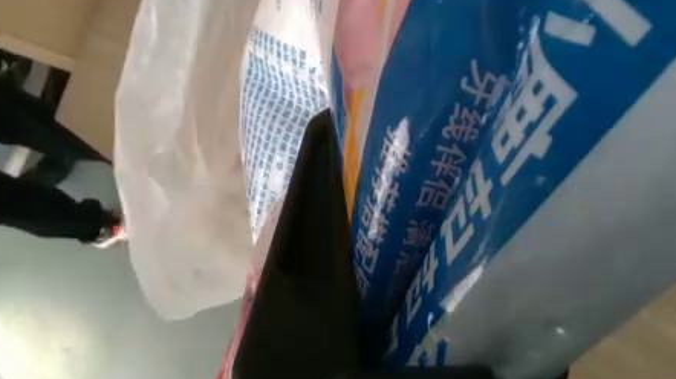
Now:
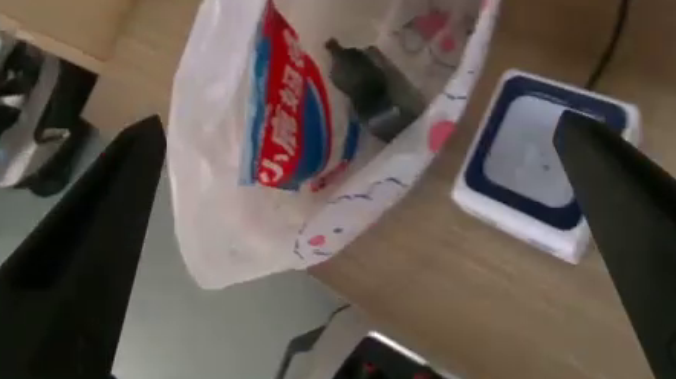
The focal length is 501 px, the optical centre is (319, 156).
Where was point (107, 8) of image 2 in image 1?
[74, 3]
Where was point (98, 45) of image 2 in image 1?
[67, 42]
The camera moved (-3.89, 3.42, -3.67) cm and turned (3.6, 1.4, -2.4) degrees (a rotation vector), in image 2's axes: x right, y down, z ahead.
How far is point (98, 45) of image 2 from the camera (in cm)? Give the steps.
Match in image 1: (67, 42)
Lens distortion: small
With the camera's turn undone = (67, 42) rotated by (-3.6, -1.4, 2.4) degrees = (59, 63)
Shift in x = 59 - 98 = -39 px
Pixels from centre = 59 - 319 = -260 px
Depth = (focal length · move right - pixels from centre · move ahead) / shift = (501 · (-3.89) - (-260) · (-3.67)) / (-39) = (-1948.89 - 954.2) / (-39) = -2903.09 / (-39) = 74.4 cm
